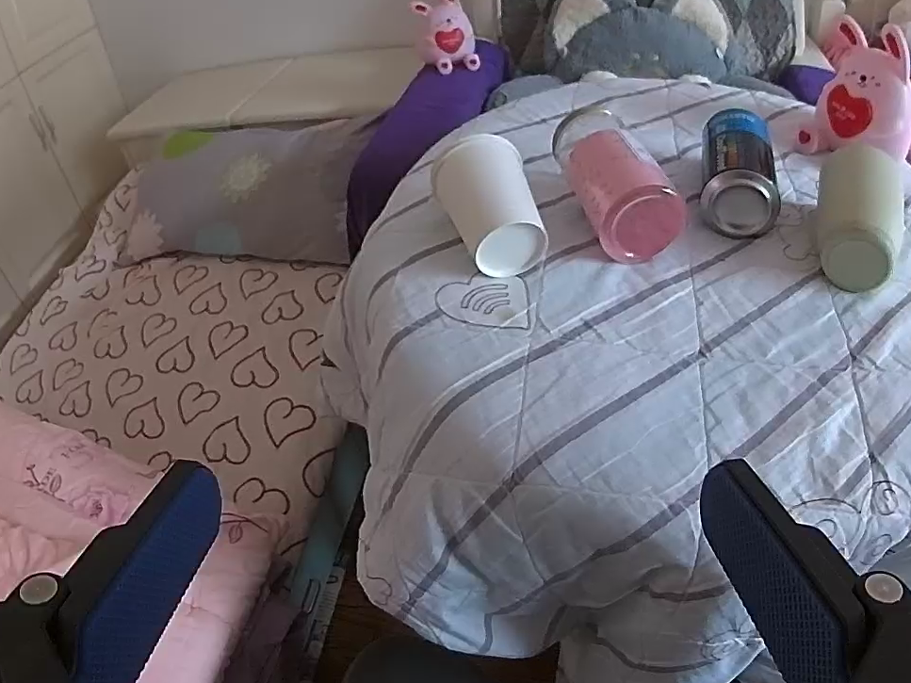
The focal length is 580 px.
Suppose scene points in front of the lens get negative z values. Which object's z is the minimum of the two, the pink rabbit toy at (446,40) or the pink jar? the pink rabbit toy
Scanning the image right to left, which of the pink jar or the white paper cup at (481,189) would the arm reach last? the white paper cup
If this photo were mirrored left-to-right, would the pink jar then appear to the right of the pink rabbit toy? no
Viewing this photo on a small screen that starts at the top and scrolls down, which of the white paper cup or the pink rabbit toy comes into view last? the white paper cup
